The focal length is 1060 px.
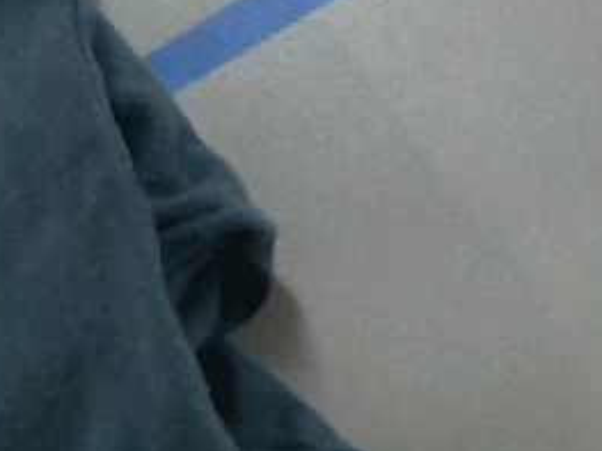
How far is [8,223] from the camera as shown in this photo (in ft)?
0.602

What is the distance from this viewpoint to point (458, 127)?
0.194 meters

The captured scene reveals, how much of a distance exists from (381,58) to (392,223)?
3.2 cm

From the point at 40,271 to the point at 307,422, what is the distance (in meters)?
0.053

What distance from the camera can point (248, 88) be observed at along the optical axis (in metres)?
0.201

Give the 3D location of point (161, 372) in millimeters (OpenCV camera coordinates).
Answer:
(-23, 24, 173)

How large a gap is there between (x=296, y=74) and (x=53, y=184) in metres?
0.050

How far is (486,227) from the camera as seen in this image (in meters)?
0.189

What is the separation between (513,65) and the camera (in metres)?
0.195

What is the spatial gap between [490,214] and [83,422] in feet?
0.261

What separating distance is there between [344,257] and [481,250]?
0.024m

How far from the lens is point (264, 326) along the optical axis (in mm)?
189

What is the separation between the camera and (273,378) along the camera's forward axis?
0.183 m

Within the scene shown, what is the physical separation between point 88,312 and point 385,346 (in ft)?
0.170

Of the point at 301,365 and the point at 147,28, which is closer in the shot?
the point at 301,365

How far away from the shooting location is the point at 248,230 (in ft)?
0.601

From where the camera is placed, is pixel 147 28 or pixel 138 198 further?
pixel 147 28

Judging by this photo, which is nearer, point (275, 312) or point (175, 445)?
point (175, 445)

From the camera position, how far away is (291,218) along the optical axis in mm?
194

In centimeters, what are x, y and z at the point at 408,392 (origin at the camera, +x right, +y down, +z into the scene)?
(1.9, 2.9, 18.3)

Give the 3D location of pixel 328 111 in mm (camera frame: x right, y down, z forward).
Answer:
(5, -21, 198)
